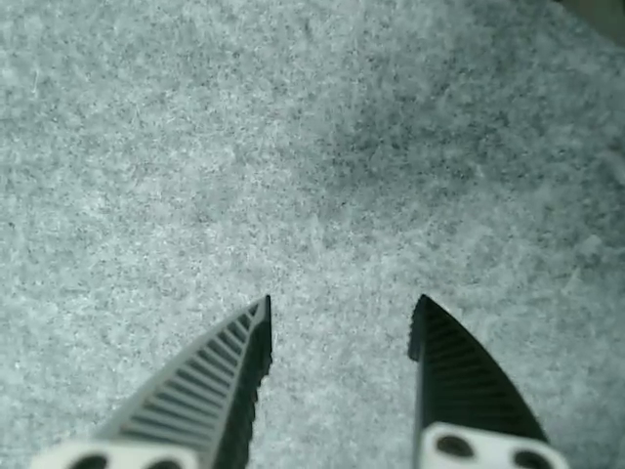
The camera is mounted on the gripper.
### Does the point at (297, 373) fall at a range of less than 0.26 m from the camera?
Yes.

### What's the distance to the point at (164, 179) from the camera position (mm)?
I'd say 164 mm.

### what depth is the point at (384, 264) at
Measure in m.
The depth is 0.175 m.

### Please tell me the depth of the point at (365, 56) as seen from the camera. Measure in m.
Approximately 0.150 m.

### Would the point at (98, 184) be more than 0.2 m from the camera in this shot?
No.

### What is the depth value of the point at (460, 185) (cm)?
16.3 cm.

